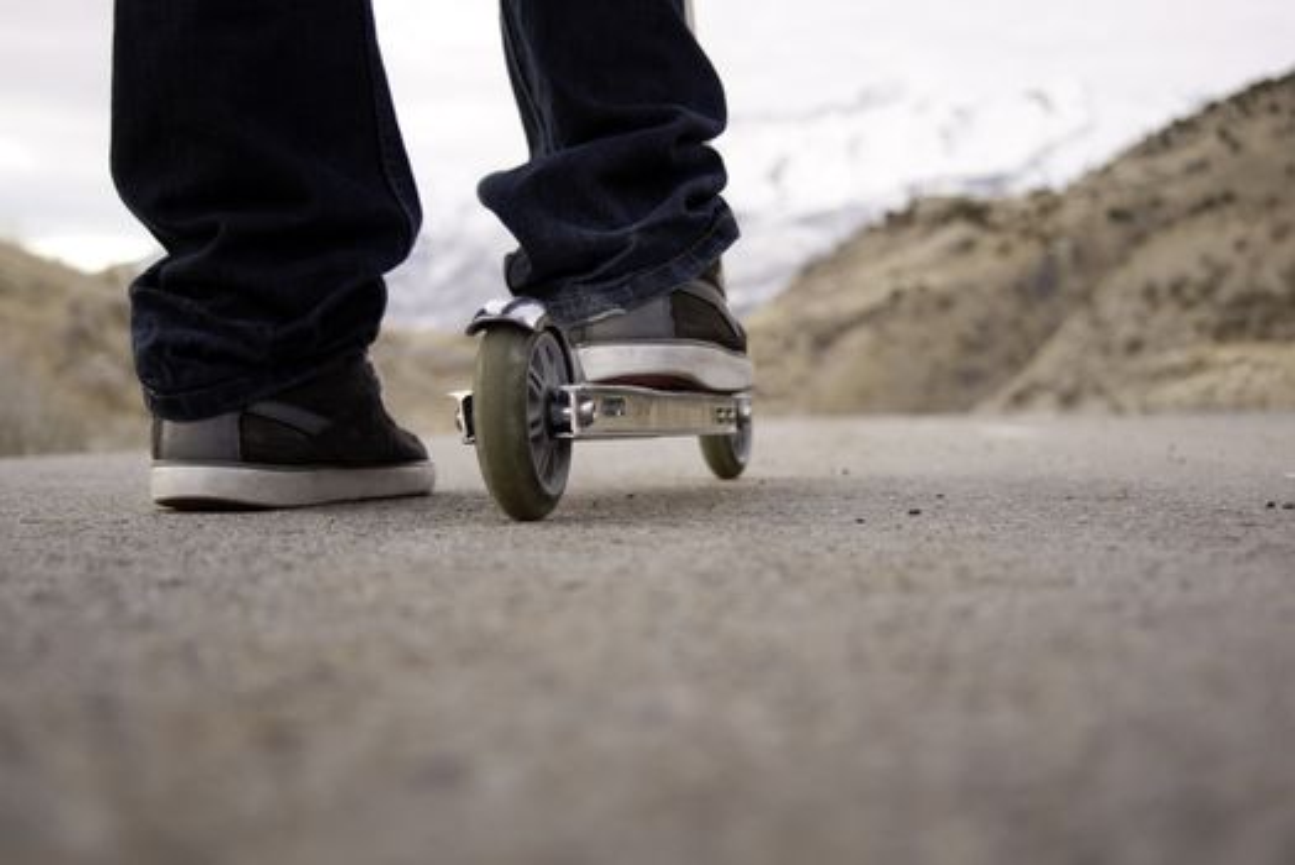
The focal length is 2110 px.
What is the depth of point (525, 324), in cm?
141.5
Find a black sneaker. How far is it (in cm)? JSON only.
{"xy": [292, 451], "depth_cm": 159.6}
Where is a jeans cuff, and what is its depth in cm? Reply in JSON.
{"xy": [238, 389], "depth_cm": 156.5}
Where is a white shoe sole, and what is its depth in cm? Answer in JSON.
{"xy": [282, 485], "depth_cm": 158.5}
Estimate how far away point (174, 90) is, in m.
1.52
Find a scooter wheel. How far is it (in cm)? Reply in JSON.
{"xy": [520, 421], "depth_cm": 140.7}
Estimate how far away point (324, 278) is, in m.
1.58
